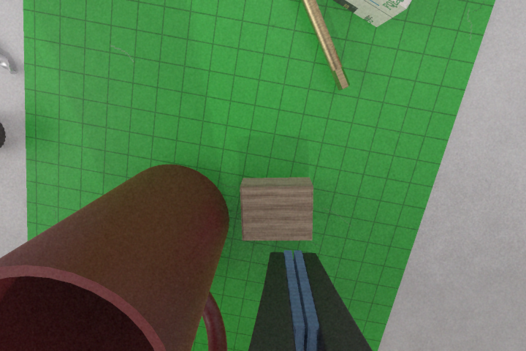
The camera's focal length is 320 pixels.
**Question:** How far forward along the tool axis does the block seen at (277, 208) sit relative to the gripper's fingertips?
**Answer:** 2.6 inches.

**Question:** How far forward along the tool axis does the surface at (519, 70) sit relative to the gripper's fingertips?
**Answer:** 3.3 inches.

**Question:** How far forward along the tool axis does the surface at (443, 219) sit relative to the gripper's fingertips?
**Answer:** 3.3 inches.

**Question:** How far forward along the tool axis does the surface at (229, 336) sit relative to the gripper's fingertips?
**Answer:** 3.4 inches.

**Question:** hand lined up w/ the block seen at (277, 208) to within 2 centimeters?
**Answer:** Yes.

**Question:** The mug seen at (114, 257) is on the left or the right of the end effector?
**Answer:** Left.

